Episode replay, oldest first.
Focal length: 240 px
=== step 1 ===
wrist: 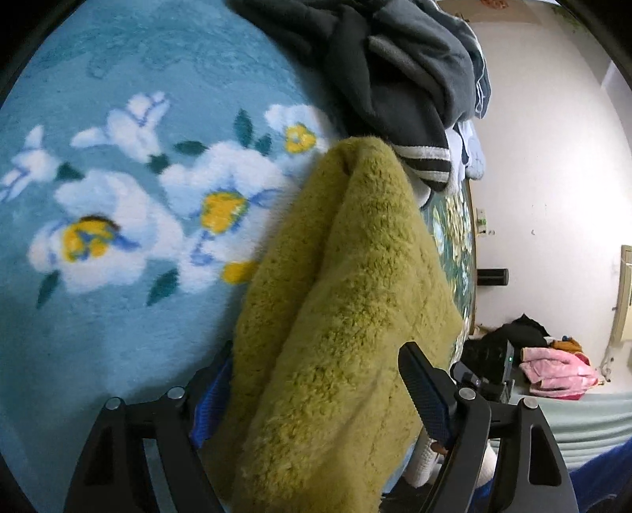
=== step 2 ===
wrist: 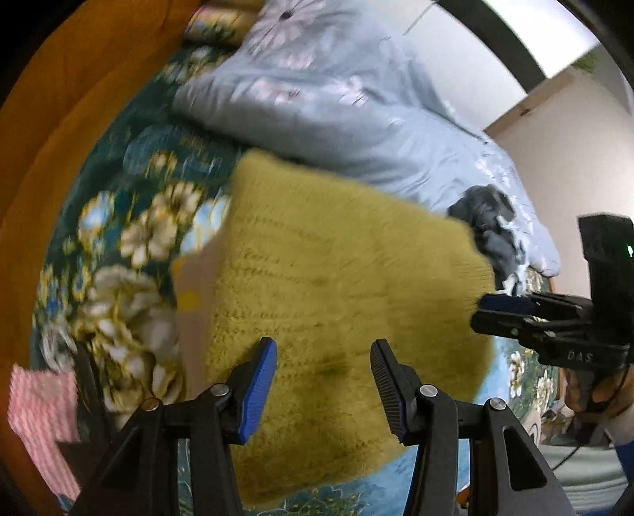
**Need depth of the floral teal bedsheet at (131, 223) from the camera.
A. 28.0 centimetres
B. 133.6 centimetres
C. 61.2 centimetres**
A. 28.0 centimetres

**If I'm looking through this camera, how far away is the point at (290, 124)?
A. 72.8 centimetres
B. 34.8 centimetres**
B. 34.8 centimetres

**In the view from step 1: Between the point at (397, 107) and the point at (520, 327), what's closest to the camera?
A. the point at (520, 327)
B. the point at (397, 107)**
B. the point at (397, 107)

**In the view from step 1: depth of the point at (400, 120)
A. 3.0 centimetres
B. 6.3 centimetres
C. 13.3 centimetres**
C. 13.3 centimetres

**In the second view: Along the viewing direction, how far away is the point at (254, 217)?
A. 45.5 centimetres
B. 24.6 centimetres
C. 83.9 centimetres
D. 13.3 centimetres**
D. 13.3 centimetres

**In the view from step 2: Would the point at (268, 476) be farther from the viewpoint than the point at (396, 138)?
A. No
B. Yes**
A. No

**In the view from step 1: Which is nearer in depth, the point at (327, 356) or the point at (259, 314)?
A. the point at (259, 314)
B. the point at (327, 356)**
B. the point at (327, 356)

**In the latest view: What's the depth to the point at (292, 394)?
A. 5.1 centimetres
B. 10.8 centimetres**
B. 10.8 centimetres

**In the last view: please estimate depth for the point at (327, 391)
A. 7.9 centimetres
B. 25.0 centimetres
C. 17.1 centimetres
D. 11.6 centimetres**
D. 11.6 centimetres

